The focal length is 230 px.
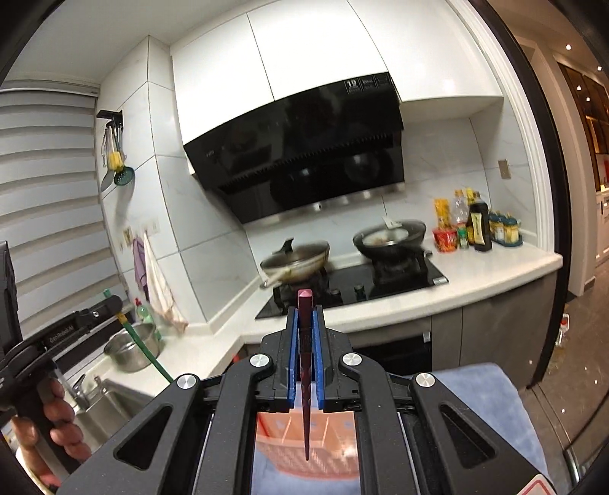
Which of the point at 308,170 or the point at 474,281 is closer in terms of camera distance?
the point at 474,281

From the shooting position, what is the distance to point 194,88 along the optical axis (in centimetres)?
79.0

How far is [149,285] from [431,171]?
143.8 centimetres

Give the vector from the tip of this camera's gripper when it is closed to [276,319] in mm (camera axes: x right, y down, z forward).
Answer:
(-113, 204, 744)

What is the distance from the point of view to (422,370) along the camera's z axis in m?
0.736

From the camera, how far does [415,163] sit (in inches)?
42.12

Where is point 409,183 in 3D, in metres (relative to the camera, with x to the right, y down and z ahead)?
(0.537, -0.378, 1.103)

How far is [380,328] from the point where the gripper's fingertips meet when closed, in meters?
0.662

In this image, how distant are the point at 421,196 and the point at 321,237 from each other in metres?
0.586

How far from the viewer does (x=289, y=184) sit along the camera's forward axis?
1.082 meters

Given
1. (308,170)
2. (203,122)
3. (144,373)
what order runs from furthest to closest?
(308,170), (203,122), (144,373)

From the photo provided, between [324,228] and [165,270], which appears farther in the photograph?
[324,228]

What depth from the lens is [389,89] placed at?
2.160ft

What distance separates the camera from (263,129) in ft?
2.648

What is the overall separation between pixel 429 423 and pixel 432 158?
4.297 ft

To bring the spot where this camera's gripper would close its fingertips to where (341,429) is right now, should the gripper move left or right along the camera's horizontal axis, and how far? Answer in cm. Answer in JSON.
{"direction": "right", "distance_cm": 5.5}

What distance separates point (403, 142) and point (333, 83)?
0.553 metres

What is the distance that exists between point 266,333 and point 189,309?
0.340 metres

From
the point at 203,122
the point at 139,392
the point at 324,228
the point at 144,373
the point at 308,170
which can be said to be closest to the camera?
the point at 139,392

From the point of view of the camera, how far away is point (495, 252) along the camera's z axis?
0.789 m

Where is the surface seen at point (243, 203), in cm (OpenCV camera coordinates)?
(-32.0, -26.7, 115.4)

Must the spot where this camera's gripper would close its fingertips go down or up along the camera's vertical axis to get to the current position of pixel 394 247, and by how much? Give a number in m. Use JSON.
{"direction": "up", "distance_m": 0.069}

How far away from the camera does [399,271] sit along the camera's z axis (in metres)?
0.910

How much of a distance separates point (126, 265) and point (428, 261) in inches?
54.68

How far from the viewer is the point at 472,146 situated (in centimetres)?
96.3

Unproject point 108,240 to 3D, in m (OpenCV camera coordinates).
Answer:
(-0.983, -0.076, 0.870)

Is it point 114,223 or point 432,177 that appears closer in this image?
point 114,223
